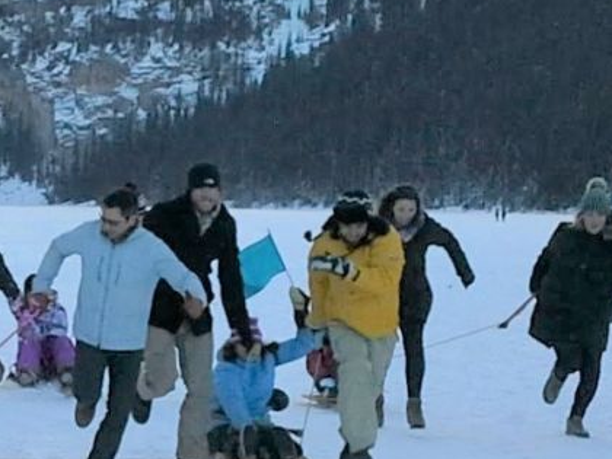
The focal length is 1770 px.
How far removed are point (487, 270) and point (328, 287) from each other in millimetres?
20870

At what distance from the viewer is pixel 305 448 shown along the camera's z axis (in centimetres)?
902

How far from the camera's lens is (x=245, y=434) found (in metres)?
7.92

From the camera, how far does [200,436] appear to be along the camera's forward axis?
782 cm

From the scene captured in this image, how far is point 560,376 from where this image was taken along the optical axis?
384 inches

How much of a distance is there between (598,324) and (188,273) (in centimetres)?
299

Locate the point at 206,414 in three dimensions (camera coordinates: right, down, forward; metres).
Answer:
(-0.43, 0.80, 7.79)

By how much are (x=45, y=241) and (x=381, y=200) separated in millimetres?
27798

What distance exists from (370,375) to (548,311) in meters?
1.83

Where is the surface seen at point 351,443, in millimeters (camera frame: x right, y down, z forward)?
(185, 952, 8159)

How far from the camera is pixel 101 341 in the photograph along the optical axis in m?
7.29

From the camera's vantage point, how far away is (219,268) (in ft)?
27.1

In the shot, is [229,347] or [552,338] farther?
[552,338]

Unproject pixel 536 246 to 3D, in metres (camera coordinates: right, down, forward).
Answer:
(4.77, 0.36, 40.33)

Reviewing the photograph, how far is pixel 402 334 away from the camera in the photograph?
9967 millimetres

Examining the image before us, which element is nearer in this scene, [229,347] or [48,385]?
[229,347]

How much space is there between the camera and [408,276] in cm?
1008

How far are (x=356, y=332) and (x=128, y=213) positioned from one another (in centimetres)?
135

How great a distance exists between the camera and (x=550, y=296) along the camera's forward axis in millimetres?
9681

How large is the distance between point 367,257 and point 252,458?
3.38 feet
